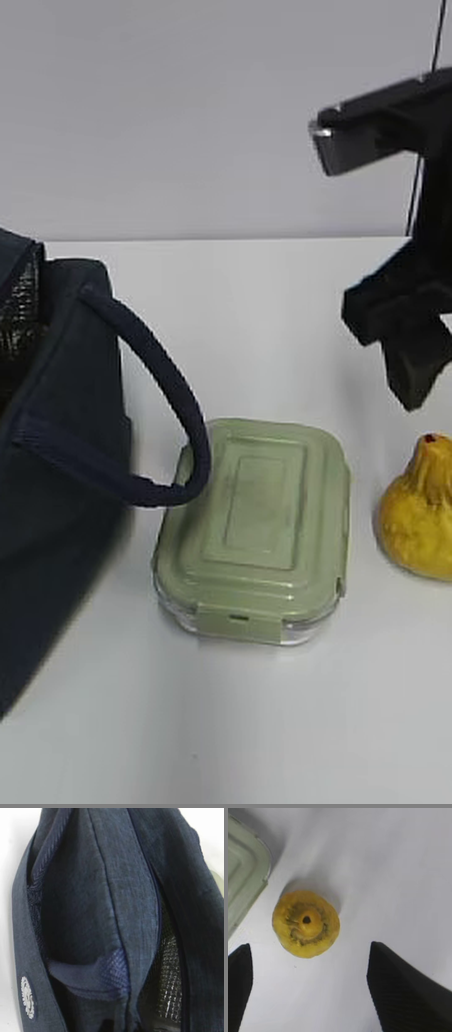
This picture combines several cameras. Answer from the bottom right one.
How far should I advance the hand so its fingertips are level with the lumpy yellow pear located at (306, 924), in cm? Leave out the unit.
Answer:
6.8
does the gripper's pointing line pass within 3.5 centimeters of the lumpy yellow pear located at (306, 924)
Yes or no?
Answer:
yes
